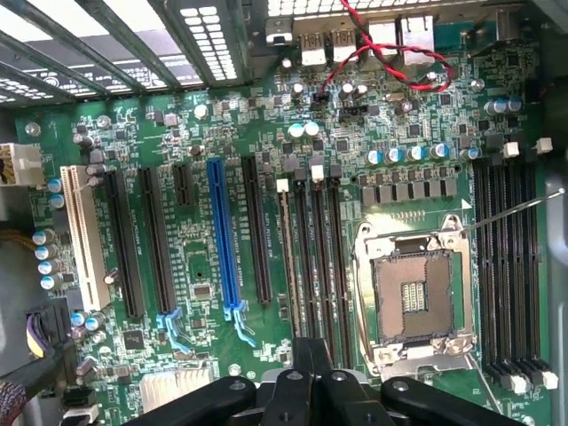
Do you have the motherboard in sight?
Yes.
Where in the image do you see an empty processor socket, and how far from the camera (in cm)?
x=416, y=294, 22.9 centimeters
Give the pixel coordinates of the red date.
No red date in this image.
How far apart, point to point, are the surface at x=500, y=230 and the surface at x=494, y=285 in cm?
3.8 centimeters.
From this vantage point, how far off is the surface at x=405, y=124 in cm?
21.8 centimeters.
